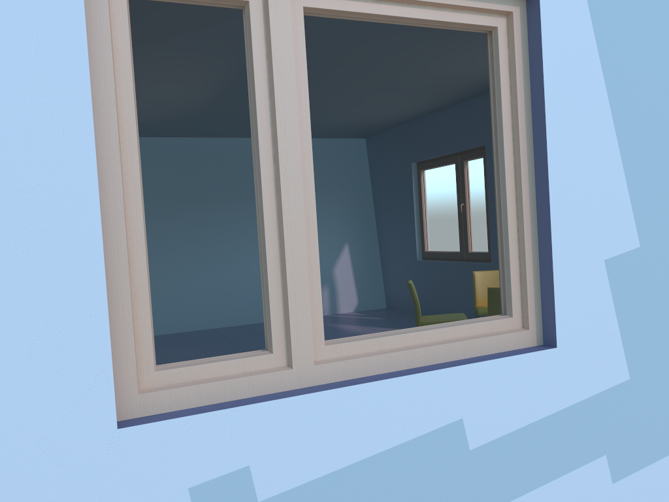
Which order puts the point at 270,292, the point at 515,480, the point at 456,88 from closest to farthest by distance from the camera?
the point at 270,292 → the point at 515,480 → the point at 456,88

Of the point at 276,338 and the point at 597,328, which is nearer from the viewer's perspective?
the point at 276,338

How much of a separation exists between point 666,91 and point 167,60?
3.31 meters

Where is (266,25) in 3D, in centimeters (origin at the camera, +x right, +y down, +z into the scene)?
(-20, -67, 171)

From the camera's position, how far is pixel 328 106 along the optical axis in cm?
623

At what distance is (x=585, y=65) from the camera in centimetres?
211

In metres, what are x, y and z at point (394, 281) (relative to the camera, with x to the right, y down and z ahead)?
(0.85, 0.43, 8.11)

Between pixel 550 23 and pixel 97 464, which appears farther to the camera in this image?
pixel 550 23

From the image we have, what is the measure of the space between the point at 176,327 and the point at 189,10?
4791 mm

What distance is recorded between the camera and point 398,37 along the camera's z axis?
4.07m

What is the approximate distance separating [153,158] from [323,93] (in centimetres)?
282

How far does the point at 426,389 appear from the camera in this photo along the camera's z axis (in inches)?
72.7

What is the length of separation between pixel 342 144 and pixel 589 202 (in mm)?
6518

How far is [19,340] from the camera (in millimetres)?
1381

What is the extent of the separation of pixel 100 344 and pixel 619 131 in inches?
76.4

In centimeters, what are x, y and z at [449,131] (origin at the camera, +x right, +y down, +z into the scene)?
(133, -139, 670)

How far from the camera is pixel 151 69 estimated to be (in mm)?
4466

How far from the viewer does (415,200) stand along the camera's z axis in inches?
296

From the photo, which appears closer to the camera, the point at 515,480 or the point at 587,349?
the point at 515,480

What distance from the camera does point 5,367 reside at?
1370 millimetres

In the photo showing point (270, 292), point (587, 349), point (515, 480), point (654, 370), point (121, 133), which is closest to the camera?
point (121, 133)

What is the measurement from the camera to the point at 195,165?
755 centimetres

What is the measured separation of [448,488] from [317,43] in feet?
10.4
